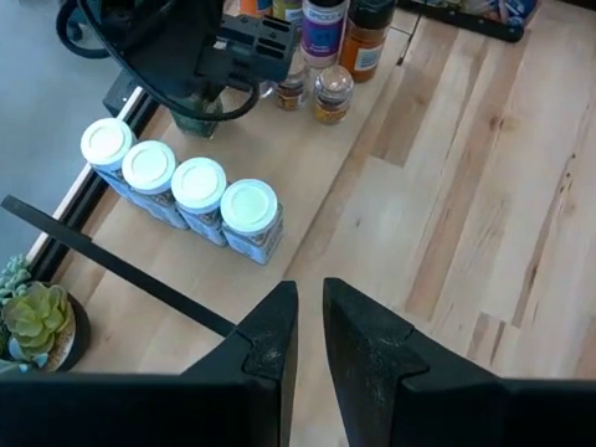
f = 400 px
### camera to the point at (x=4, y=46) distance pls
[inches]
58.4 inches

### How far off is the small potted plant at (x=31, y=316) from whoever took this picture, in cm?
35.1 centimeters

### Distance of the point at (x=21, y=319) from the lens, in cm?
34.8 centimeters

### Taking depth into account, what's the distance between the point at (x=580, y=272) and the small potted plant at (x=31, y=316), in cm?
56.5 centimeters

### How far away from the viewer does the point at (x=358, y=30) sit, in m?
0.408 meters

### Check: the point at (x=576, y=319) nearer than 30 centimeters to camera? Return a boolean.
false

